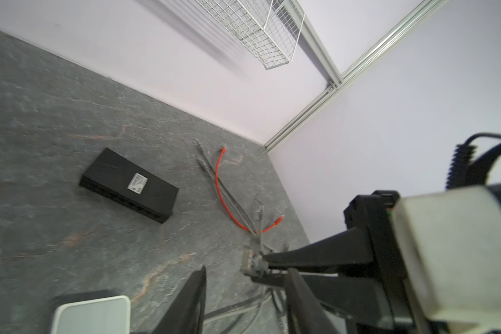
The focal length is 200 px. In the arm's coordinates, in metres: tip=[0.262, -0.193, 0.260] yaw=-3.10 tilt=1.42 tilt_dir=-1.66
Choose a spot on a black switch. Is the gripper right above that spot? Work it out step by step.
Black switch: at (128, 184)
Spot straight below the gripper: below the picture
Error right in the picture ≈ -0.055 m
Error up in the picture ≈ 0.199 m
Picture right, in the arm's axes = (cos(yaw), sin(yaw)) = (cos(-3.10), sin(-3.10)) = (-0.999, -0.042)
Picture up, in the arm's axes = (-sin(yaw), cos(yaw)) = (0.042, -0.999)
Move = error right · picture right + error up · picture up = -0.055 · (-0.999, -0.042) + 0.199 · (0.042, -0.999) = (0.063, -0.196) m
New position = tip + move = (0.262, -0.193) + (0.063, -0.196) = (0.325, -0.389) m
Length of the move = √(0.063² + (-0.196)²) = 0.206 m
Lined up (within 0.02 m)? 0.206 ≥ 0.02, so no
